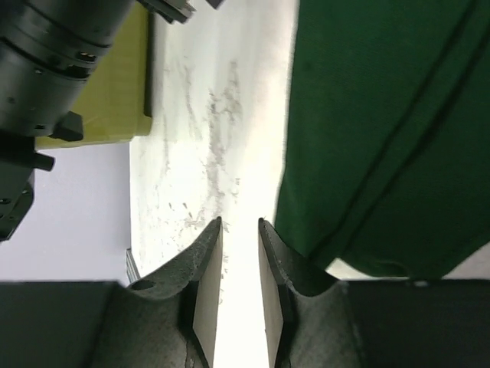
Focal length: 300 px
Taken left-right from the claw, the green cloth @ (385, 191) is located 6 centimetres to the right.
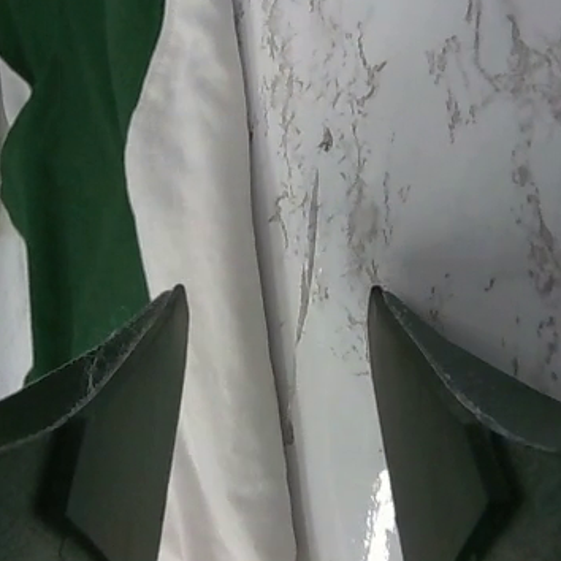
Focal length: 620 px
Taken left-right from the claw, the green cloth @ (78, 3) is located 9 centimetres to the left.
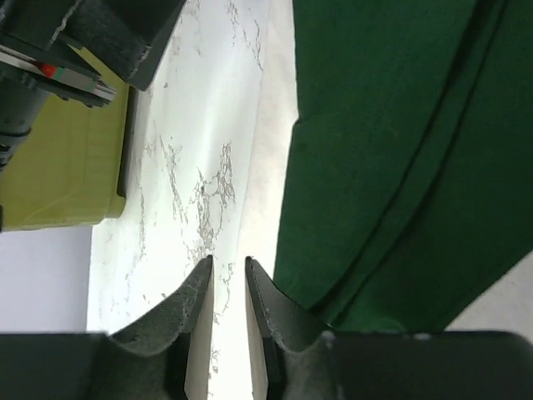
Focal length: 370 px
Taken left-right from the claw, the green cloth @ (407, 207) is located 7 centimetres to the right.
